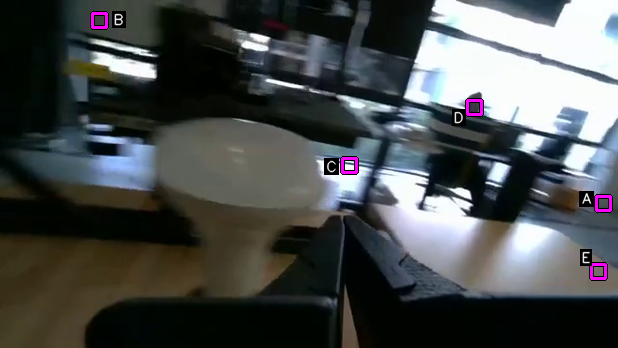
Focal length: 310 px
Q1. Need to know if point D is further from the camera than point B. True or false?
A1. true

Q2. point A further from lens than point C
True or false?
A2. true

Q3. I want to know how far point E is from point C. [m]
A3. around 2.33 m

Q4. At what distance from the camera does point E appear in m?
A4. around 0.87 m

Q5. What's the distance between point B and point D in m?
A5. around 3.21 m

